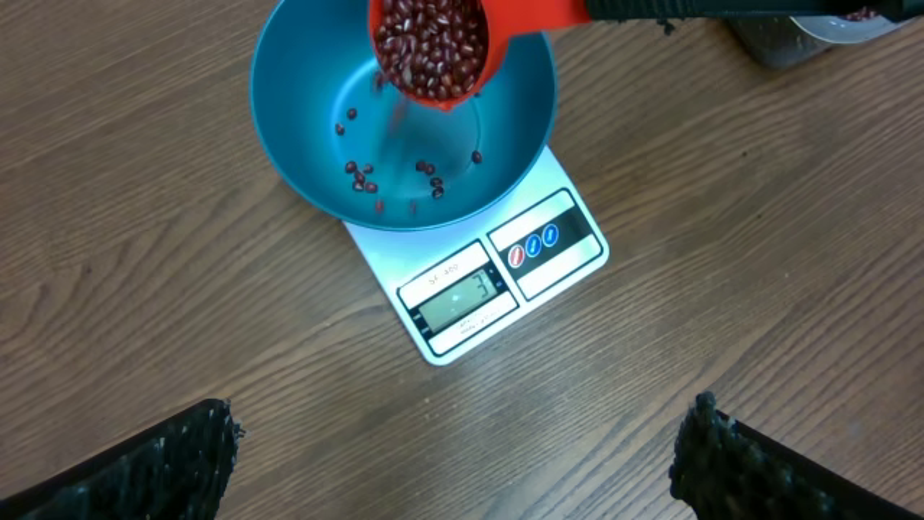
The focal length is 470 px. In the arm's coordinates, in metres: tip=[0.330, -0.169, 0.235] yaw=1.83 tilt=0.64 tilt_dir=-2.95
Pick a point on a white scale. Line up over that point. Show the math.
White scale: at (469, 273)
Spot straight below the gripper: (443, 371)
Error right in the image ≈ 0.015 m
Error up in the image ≈ 0.066 m
Image right, in the arm's axes = (cos(yaw), sin(yaw)) = (cos(1.83), sin(1.83)) = (-0.256, 0.967)
Image up, in the arm's axes = (-sin(yaw), cos(yaw)) = (-0.967, -0.256)
Move = error right * image right + error up * image up = 0.015 * (-0.256, 0.967) + 0.066 * (-0.967, -0.256) = (-0.068, -0.002) m
Goal = tip + move = (0.330, -0.169) + (-0.068, -0.002) = (0.262, -0.171) m
Length of the move = sqrt((-0.068)^2 + (-0.002)^2) = 0.068 m
Lined up to begin with (within 0.02 m)? 0.068 >= 0.02, so no
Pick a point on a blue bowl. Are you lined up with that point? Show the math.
Blue bowl: at (315, 65)
Spot straight below the gripper: (443, 371)
Error right in the image ≈ -0.087 m
Error up in the image ≈ 0.191 m
Image right, in the arm's axes = (cos(yaw), sin(yaw)) = (cos(1.83), sin(1.83)) = (-0.256, 0.967)
Image up, in the arm's axes = (-sin(yaw), cos(yaw)) = (-0.967, -0.256)
Move = error right * image right + error up * image up = -0.087 * (-0.256, 0.967) + 0.191 * (-0.967, -0.256) = (-0.162, -0.133) m
Goal = tip + move = (0.330, -0.169) + (-0.162, -0.133) = (0.168, -0.302) m
Length of the move = sqrt((-0.162)^2 + (-0.133)^2) = 0.210 m
Lined up (within 0.02 m)? 0.210 >= 0.02, so no
